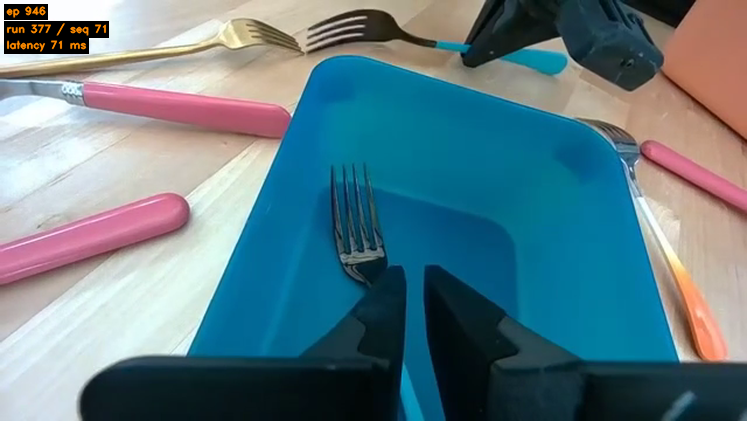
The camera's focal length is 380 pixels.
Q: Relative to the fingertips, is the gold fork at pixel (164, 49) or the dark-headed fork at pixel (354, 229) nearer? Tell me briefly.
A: It's the dark-headed fork.
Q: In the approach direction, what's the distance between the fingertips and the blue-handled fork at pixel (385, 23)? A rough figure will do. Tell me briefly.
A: 21 centimetres ahead.
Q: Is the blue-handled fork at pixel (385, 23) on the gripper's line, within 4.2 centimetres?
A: No
